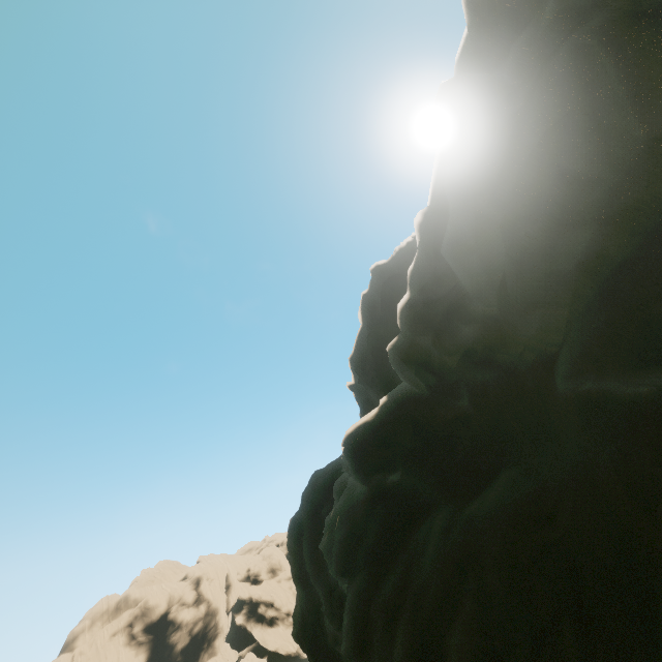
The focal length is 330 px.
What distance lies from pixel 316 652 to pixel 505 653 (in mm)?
28830

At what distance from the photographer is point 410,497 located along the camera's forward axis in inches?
399

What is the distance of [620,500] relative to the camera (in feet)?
16.8

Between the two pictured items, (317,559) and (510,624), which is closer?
(510,624)

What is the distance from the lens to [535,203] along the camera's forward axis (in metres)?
4.52

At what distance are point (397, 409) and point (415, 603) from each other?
4.84 meters

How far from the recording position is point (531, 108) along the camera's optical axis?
13.7 feet

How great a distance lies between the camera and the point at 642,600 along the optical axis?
452 centimetres

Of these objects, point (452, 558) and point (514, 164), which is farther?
point (452, 558)

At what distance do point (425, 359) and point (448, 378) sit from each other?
875mm

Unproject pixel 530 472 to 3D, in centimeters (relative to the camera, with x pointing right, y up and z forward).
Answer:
(445, -316, 740)

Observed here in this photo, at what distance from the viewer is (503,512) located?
7148 millimetres

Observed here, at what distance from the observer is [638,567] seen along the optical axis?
467 centimetres

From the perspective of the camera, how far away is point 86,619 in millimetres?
73438

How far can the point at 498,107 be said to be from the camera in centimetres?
467

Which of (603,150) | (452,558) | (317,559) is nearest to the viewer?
(603,150)

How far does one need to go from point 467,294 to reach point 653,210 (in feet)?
13.2

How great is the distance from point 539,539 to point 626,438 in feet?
8.68

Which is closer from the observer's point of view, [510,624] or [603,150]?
[603,150]

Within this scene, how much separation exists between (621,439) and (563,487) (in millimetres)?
1724

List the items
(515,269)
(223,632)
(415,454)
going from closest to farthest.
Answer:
(515,269) → (415,454) → (223,632)

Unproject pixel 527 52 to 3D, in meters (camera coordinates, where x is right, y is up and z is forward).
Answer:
(2.72, 3.86, 4.59)

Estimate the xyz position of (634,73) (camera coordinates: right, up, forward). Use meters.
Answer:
(3.31, 2.80, 3.61)
